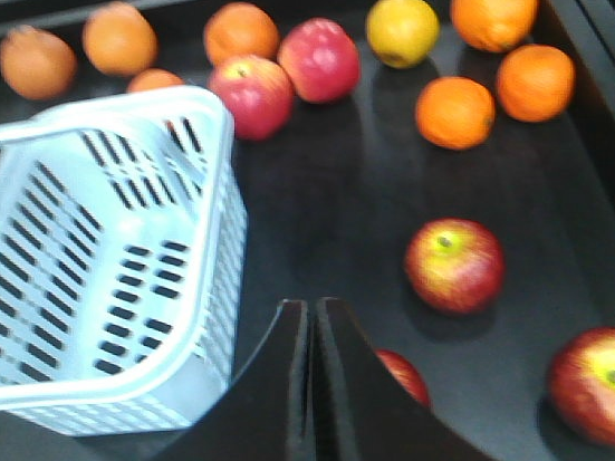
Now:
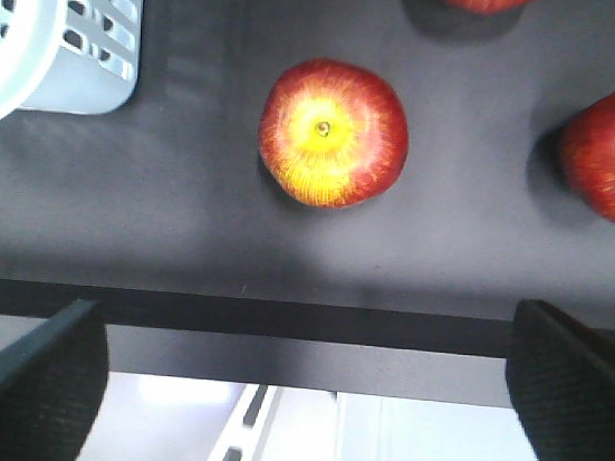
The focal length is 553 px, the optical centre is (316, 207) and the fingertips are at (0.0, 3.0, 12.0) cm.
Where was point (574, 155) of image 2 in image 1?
[551, 391]
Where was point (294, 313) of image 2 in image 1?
out of view
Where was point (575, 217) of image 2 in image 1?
out of view
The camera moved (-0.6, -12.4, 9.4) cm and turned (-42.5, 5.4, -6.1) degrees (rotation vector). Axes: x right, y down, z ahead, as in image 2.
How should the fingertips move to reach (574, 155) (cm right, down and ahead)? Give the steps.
In image 1: (551, 391)
Lens distortion: small
Corrected for the turn = (551, 391) rotated by (42.5, -5.4, 6.1) degrees = (497, -16)
Disparity in y = -16 − 155 = -171 px
Pixels from centre = -16 − 207 = -223 px
Depth = (focal length × move down − pixels from centre × move ahead) ÷ disparity = (553 × (-12.4) − (-223) × 9.4) ÷ (-171) = (-6857.2 − (-2096.2)) ÷ (-171) = -4761 ÷ (-171) = 27.8 cm
Right of the camera ≈ 12.8 cm
Down from the camera ≈ -2.6 cm
Offset = (right, down, depth) − fingertips = (12.8, -2.6, 27.8) − (0.0, 3.0, 12.0) = (12.8, -5.6, 15.8) cm
If I closed now, would that point be between the fingertips? no
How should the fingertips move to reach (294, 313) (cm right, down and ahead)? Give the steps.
In image 1: out of view, so can't triangulate
Depth by eye ≈ 31.7 cm
Right of the camera = (x − centre x) × depth ÷ focal length = (294 − 316) × 31.7 ÷ 553 = -1.3 cm
Down from the camera = (y − centre y) × depth ÷ focal length = (313 − 207) × 31.7 ÷ 553 = 6.1 cm
Offset = (right, down, depth) − fingertips = (-1.3, 6.1, 31.7) − (0.0, 3.0, 12.0) = (-1.3, 3.1, 19.7) cm
If I closed now, would that point be between the fingertips? no
